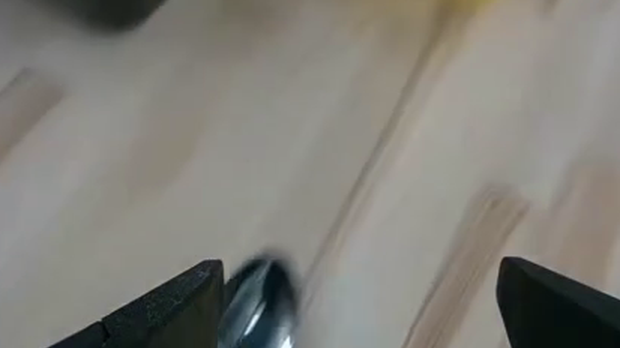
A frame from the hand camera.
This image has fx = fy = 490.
planar TCP move to the spoon at pixel <249, 344>: left 38 millimeters; down 70 millimeters
the spoon at pixel <249, 344> depth estimate: 199 millimeters
